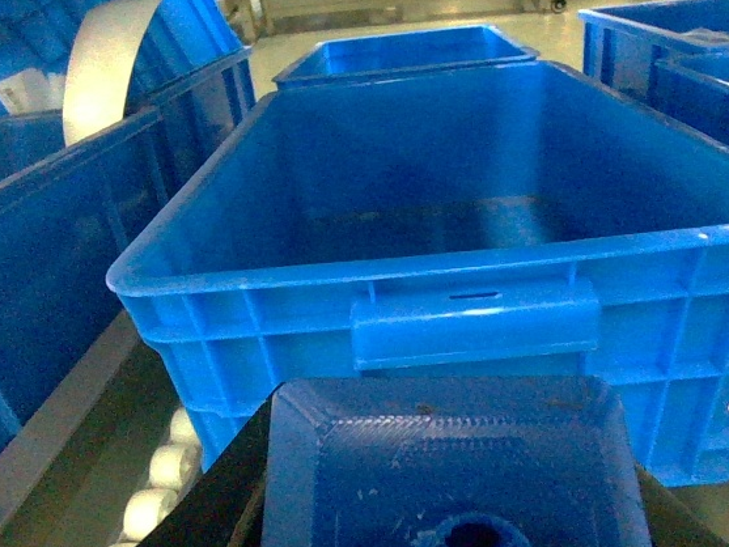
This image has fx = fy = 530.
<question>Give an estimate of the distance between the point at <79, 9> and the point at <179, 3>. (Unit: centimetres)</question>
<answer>21.8 cm</answer>
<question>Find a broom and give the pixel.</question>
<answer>This image doesn't seem to have a broom in it.</answer>
